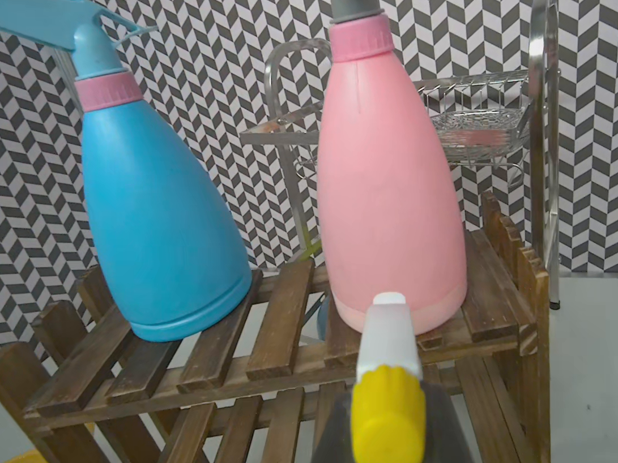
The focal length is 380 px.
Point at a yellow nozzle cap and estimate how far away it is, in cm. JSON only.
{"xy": [388, 395], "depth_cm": 7.3}
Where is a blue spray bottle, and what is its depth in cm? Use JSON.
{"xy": [169, 242], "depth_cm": 22.1}
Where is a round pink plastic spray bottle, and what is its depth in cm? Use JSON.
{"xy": [388, 202], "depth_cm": 18.0}
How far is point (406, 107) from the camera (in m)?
0.18
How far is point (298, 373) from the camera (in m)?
0.20
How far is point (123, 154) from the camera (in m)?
0.21
